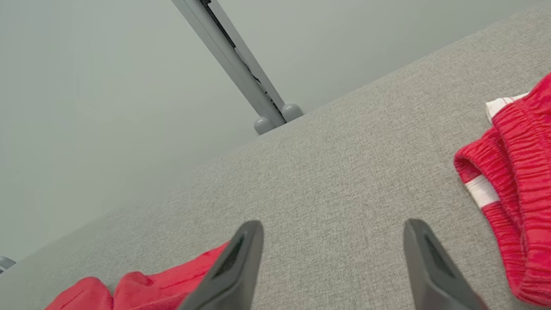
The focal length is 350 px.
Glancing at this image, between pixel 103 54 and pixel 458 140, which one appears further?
pixel 103 54

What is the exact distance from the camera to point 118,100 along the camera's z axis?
2.535 feet

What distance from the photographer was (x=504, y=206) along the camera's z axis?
15.9cm

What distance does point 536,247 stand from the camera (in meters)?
0.120

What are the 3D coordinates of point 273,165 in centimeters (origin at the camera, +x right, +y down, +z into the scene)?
(-0.1, 1.1, 34.8)

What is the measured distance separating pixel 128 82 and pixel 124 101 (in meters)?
0.047

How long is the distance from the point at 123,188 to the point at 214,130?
0.306 m

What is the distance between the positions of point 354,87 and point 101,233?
0.510 m

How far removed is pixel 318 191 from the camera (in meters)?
0.273

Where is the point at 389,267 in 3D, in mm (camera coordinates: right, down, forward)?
(64, 64, 187)

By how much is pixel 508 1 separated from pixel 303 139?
0.518 m

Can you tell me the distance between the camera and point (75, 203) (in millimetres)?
964

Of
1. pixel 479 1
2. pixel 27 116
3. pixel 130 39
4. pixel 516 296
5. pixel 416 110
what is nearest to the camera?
pixel 516 296

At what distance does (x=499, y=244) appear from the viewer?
0.156 meters

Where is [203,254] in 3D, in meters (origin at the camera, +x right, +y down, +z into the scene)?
(-0.058, 0.082, 0.292)

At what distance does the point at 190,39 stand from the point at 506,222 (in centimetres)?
64.1

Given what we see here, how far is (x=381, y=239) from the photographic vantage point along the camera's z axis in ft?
0.667

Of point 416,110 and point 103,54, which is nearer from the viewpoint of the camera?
point 416,110

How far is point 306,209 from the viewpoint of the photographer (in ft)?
0.869

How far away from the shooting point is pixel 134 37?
0.691 m

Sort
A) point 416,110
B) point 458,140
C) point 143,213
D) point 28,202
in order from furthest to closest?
1. point 28,202
2. point 143,213
3. point 416,110
4. point 458,140

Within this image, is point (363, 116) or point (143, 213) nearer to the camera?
point (363, 116)

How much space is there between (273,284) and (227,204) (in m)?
0.125
